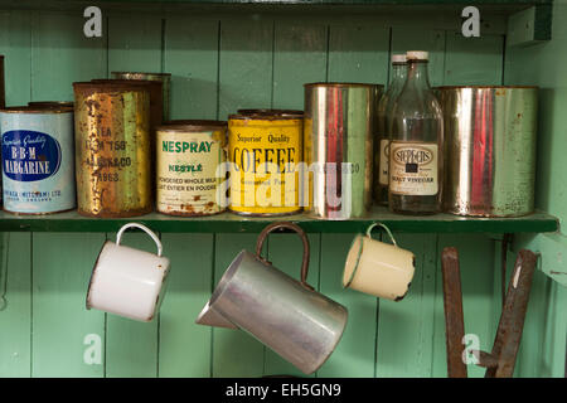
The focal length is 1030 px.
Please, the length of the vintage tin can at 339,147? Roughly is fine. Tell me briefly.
Approximately 0.2 m.
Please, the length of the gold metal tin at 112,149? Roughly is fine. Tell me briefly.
Approximately 0.2 m.
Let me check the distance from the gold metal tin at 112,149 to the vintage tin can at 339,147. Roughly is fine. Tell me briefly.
About 0.4 m, straight-line.
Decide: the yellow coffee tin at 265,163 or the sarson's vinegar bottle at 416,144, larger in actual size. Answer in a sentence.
my pick is the sarson's vinegar bottle
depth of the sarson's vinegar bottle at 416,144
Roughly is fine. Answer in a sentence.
I'd estimate 1.6 m.
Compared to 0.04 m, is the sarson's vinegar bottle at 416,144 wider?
yes
